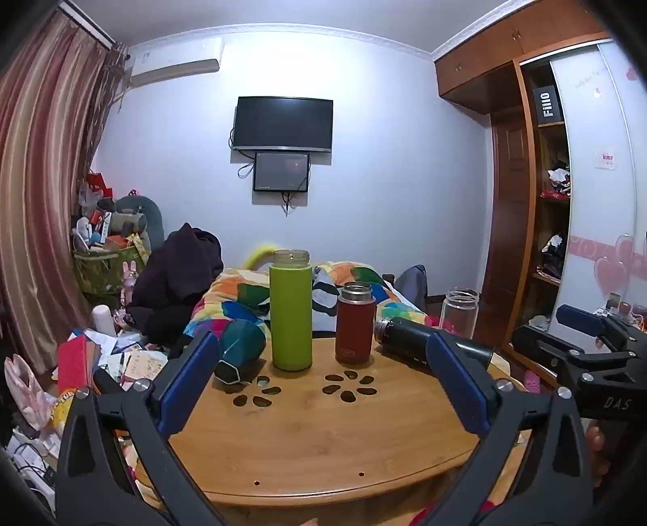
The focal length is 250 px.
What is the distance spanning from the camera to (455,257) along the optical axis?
7.334ft

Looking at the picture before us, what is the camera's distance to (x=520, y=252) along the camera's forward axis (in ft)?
5.855

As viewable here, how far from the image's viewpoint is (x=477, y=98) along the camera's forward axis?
1664mm

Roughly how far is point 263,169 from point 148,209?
0.950 meters

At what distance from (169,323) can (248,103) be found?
1641 millimetres

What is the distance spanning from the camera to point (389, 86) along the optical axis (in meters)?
1.743

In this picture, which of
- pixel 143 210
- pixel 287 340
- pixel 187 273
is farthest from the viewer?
pixel 143 210

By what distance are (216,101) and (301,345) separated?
1997 mm

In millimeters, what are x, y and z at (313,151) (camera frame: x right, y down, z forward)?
(-78, -824, 1743)

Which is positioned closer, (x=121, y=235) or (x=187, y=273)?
(x=187, y=273)

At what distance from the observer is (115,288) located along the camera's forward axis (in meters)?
1.234

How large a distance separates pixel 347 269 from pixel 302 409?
2.951ft

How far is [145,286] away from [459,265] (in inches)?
100.90

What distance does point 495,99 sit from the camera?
1541 mm

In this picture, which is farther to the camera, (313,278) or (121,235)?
(121,235)

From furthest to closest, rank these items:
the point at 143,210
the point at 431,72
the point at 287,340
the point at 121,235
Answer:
the point at 431,72 > the point at 143,210 > the point at 121,235 > the point at 287,340

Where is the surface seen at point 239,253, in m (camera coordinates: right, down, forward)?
(-0.656, -0.067, 1.857)

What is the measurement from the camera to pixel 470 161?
204.9 cm

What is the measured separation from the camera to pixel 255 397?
0.288 metres

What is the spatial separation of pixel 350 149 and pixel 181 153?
52.87 inches

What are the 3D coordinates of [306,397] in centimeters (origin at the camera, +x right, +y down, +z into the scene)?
(-2.3, 18.1, 29.4)

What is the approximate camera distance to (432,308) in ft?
7.119

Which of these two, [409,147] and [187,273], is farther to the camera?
[409,147]
